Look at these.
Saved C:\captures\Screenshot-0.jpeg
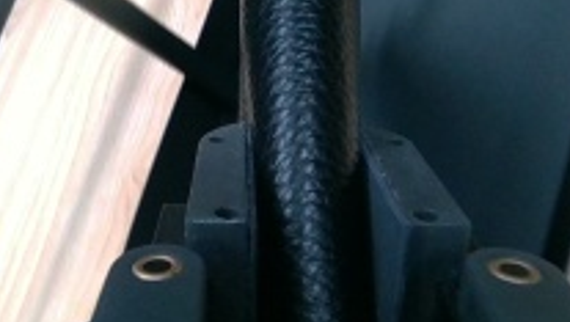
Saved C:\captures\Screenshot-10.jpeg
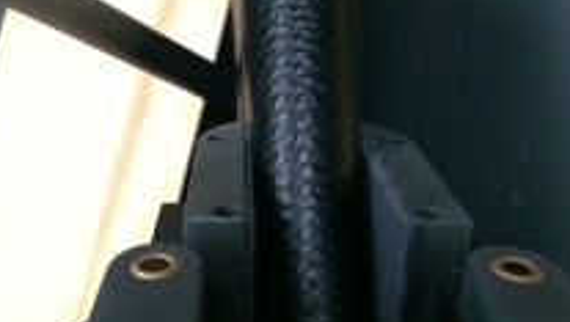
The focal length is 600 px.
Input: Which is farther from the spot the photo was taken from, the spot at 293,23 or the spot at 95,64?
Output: spot at 95,64
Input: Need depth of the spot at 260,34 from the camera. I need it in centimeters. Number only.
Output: 10.3
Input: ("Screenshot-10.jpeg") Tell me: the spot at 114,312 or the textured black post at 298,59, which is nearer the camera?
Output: spot at 114,312
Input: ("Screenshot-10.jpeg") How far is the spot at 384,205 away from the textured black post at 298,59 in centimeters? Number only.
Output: 2.8
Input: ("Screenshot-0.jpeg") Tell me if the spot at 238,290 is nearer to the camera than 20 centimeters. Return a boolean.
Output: true
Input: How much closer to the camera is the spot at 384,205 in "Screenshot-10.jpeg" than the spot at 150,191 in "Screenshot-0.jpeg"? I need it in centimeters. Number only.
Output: 15.4
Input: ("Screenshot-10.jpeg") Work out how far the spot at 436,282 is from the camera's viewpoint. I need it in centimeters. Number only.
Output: 8.0
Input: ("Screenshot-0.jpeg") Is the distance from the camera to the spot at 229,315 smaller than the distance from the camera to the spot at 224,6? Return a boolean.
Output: true
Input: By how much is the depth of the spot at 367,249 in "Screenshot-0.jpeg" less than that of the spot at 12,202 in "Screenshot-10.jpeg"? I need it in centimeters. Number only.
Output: 21.0
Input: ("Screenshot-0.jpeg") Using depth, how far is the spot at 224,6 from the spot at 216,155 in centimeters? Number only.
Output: 17.1
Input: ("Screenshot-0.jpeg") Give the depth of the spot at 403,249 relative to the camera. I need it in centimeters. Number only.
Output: 7.9
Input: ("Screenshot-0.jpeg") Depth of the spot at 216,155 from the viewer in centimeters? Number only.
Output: 9.8
